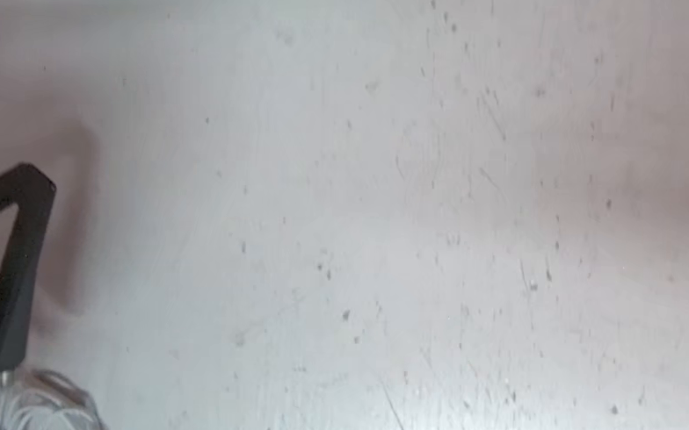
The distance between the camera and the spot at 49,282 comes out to 33.8 centimeters.
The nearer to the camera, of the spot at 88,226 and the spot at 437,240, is the spot at 437,240.
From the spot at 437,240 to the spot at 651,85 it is 8.7 centimeters.
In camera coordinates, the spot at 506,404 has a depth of 19.6 centimeters.
